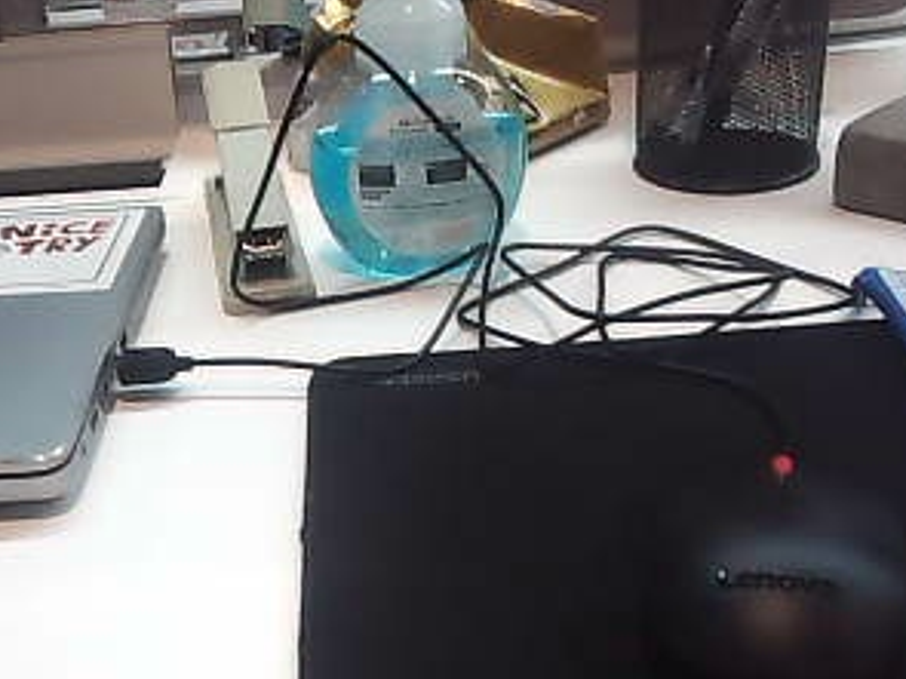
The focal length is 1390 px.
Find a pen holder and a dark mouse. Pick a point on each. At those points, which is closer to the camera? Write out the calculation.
Pen holder: at (732, 13), depth ≈ 58.5 cm
Dark mouse: at (781, 588), depth ≈ 31.8 cm
Comparison: 31.8 < 58.5
Closer to the camera: dark mouse
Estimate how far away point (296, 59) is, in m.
0.810
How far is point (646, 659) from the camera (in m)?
0.344
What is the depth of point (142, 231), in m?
0.581
